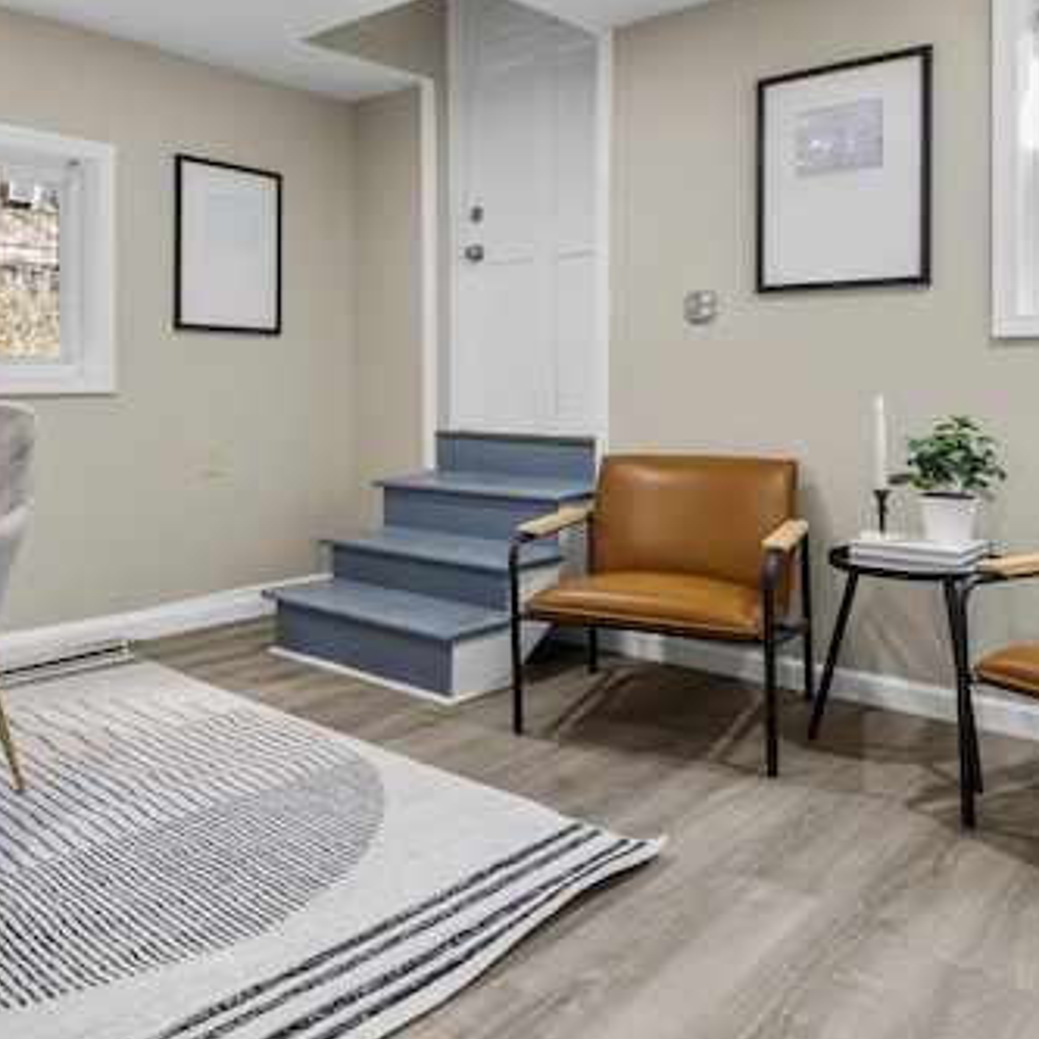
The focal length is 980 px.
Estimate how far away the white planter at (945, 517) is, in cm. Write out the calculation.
Edge pixels: (918, 502), (980, 503)
Physical size ~ 16.4 cm
Apparent size = sqrt((980 - 918)**2 + (503 - 502)**2) = 62 px
Distance = focal length * physical size / apparent size = 980 * 16.4 / 62 = 259.2 cm
